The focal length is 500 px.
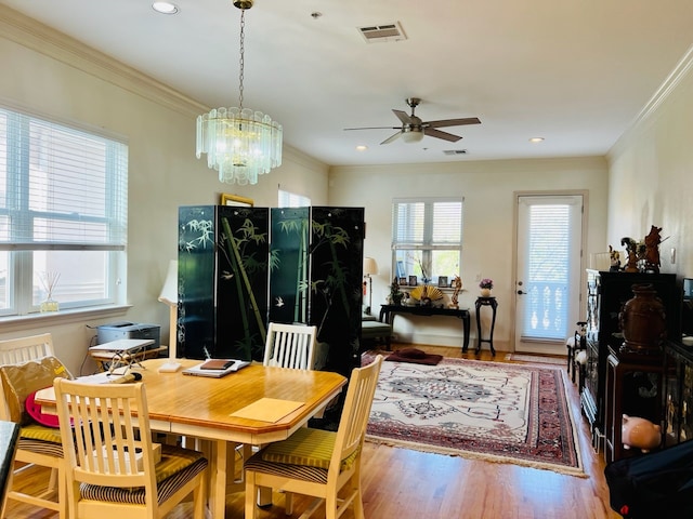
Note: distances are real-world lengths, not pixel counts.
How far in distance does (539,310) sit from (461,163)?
2.49 metres

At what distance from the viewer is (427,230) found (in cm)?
784

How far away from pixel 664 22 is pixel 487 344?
526 centimetres

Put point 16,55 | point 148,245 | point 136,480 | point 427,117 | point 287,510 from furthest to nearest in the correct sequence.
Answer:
point 427,117 → point 148,245 → point 16,55 → point 287,510 → point 136,480

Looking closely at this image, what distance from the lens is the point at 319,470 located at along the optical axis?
218 centimetres

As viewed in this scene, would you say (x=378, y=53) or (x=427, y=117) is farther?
(x=427, y=117)

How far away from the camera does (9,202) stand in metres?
3.20

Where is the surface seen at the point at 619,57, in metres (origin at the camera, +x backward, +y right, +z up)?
(-3.57, 1.97, 1.46)

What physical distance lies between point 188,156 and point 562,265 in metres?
5.31

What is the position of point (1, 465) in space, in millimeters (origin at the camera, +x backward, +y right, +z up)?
(-1011, -703, -421)

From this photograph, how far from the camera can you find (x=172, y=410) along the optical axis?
2123 millimetres

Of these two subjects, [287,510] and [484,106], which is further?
[484,106]

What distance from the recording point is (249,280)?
3.98 m

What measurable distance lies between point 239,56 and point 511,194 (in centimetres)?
494

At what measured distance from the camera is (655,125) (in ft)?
14.7

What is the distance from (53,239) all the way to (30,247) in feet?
0.66

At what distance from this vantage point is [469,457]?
11.4 feet

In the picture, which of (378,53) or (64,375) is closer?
(64,375)

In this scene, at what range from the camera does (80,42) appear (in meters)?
3.51

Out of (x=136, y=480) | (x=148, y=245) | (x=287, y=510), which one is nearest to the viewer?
(x=136, y=480)

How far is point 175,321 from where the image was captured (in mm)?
4258

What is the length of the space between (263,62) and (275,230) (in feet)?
4.26

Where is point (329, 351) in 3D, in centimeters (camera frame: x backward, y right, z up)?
(-377, -13, -70)
